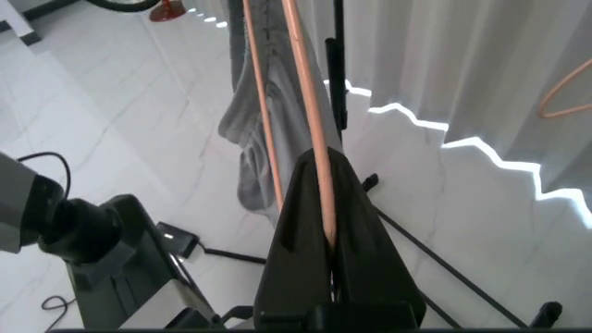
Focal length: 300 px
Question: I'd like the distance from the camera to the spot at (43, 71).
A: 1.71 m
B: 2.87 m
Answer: B

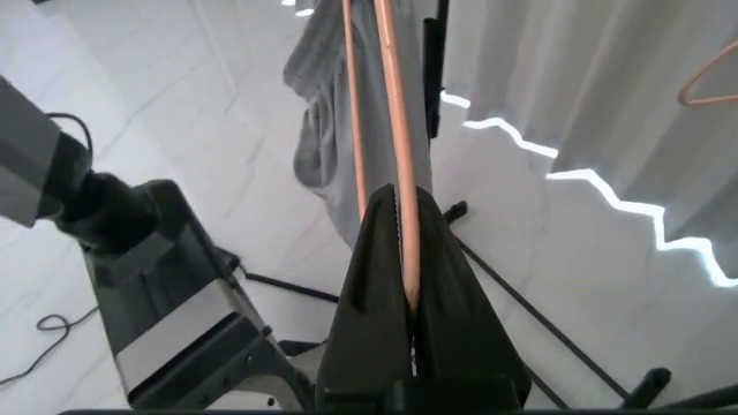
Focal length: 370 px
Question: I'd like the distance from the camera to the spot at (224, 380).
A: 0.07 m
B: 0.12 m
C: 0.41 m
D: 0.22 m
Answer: C

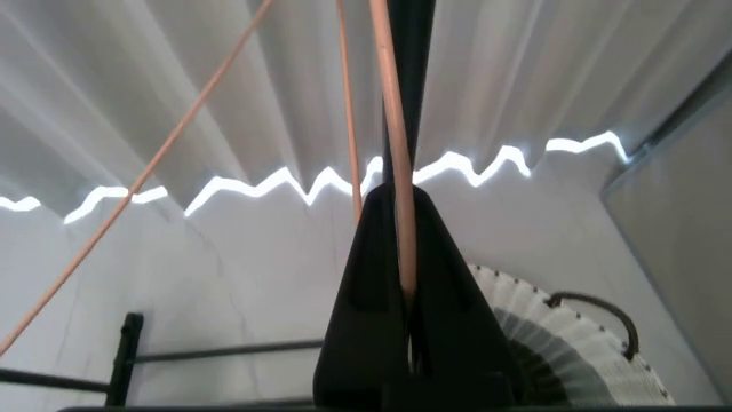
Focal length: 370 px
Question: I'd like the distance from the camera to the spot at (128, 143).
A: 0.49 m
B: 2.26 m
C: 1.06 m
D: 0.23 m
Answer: C

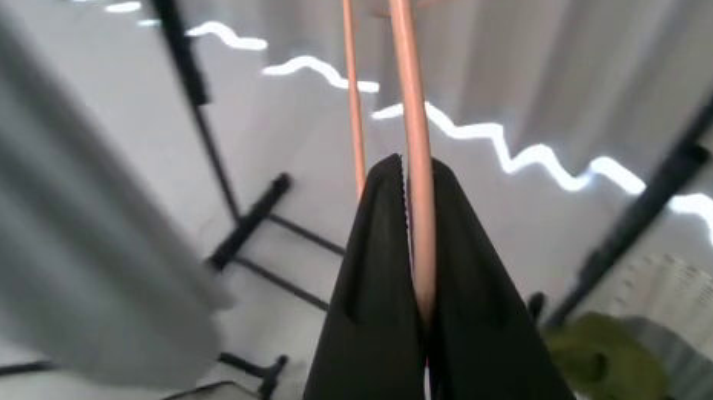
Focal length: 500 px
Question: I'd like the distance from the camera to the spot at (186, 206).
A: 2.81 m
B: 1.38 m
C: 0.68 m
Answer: B

